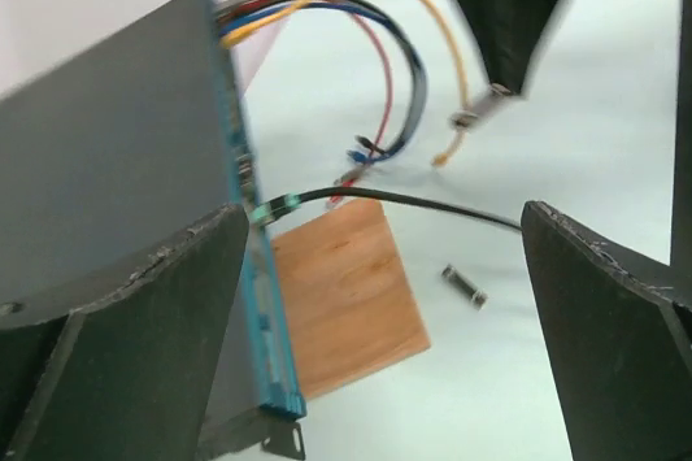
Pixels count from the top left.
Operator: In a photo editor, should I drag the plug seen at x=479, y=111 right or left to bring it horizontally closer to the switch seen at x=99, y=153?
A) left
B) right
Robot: A)
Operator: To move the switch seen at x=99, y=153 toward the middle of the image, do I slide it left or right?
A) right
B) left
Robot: A)
